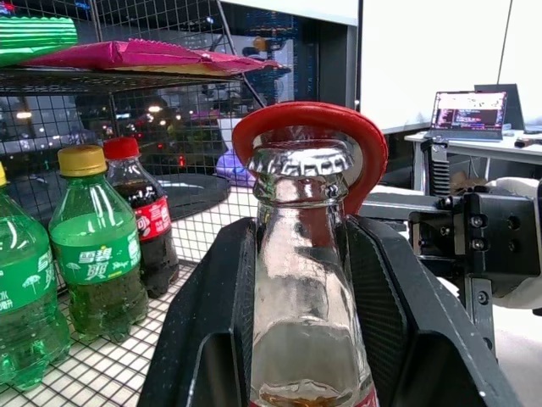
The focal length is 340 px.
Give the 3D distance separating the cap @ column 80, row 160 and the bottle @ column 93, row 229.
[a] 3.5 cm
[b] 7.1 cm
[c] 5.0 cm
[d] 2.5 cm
c
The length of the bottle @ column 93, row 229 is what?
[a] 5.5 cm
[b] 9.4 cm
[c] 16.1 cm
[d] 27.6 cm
c
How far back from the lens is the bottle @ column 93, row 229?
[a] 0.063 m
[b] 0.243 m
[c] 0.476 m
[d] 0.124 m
b
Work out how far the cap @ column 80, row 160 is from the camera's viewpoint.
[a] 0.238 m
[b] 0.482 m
a
